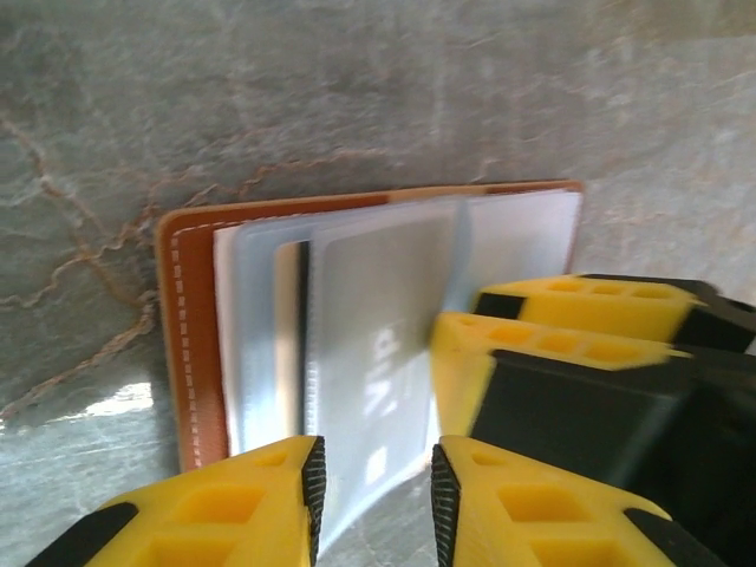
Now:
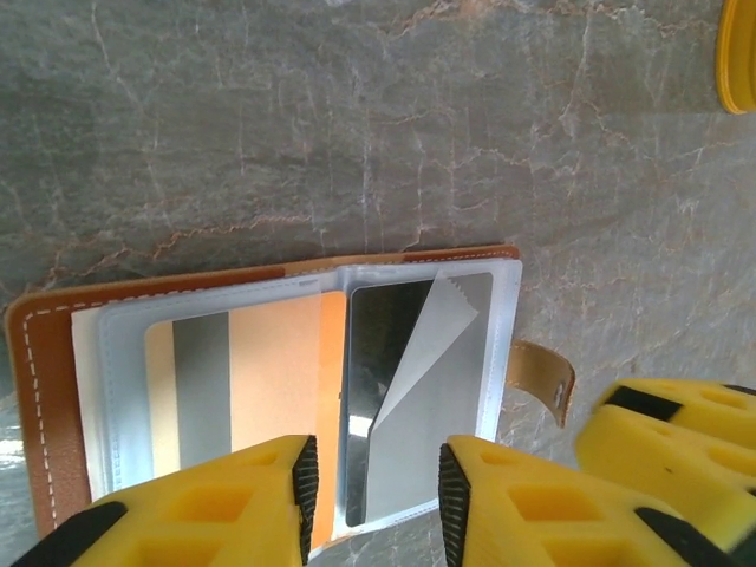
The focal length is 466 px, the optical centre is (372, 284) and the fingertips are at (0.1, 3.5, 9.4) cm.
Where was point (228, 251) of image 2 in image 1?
[311, 186]
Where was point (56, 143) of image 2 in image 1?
[145, 68]
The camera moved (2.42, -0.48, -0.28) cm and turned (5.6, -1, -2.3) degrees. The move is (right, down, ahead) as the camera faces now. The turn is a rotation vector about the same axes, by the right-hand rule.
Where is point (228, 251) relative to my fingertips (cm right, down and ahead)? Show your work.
Same point in image 1: (311, 186)
Lens distortion: small
Without the rotation = (311, 186) rotated by (-5.6, 1, 2.3) degrees = (323, 231)
Disparity in x = 323 - 228 = 95 px
Pixels from centre = 323 - 372 = -49 px
Depth = (focal length * move right - pixels from centre * move ahead) / disparity = (466 * 2.42 - (-49) * (-0.28)) / 95 = (1127.72 - 13.72) / 95 = 1114 / 95 = 11.7 cm
Right of the camera = (x - centre x) * depth / focal length = (228 - 372) * 11.7 / 466 = -3.6 cm
Down from the camera = (y - centre y) * depth / focal length = (251 - 284) * 11.7 / 466 = -0.8 cm
Offset = (right, down, depth) - fingertips = (-3.6, -0.8, 11.7) - (0.1, 3.5, 9.4) = (-3.7, -4.3, 2.3) cm
If I closed now, would that point be between the fingertips? no
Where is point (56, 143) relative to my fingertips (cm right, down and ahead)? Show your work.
Same point in image 1: (145, 68)
Lens distortion: small
Without the rotation = (145, 68) rotated by (-5.6, 1, 2.3) degrees = (171, 114)
Disparity in x = 171 - 56 = 115 px
Pixels from centre = 171 - 372 = -201 px
Depth = (focal length * move right - pixels from centre * move ahead) / disparity = (466 * 2.42 - (-201) * (-0.28)) / 115 = (1127.72 - 56.28) / 115 = 1071.44 / 115 = 9.3 cm
Right of the camera = (x - centre x) * depth / focal length = (56 - 372) * 9.3 / 466 = -6.3 cm
Down from the camera = (y - centre y) * depth / focal length = (143 - 284) * 9.3 / 466 = -2.8 cm
Offset = (right, down, depth) - fingertips = (-6.3, -2.8, 9.3) - (0.1, 3.5, 9.4) = (-6.4, -6.3, -0.1) cm
If I closed now, would that point be between the fingertips? no
